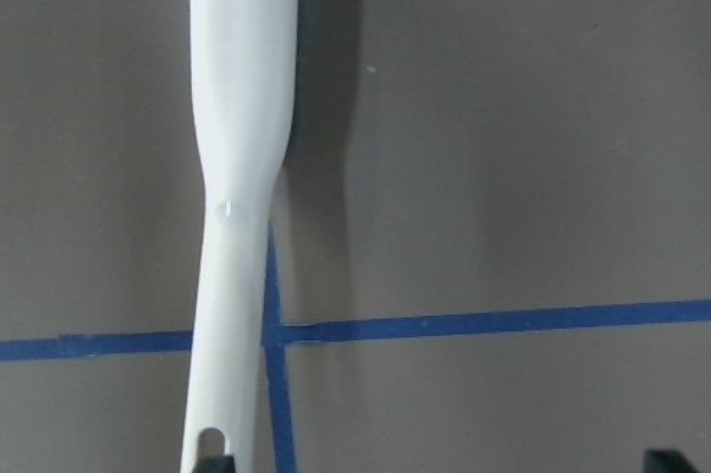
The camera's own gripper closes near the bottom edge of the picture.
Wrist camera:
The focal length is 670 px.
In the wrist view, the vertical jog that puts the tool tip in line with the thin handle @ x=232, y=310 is 1.9 cm up.
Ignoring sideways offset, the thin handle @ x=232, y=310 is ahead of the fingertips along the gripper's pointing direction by 9.0 cm.
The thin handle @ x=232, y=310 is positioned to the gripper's left.
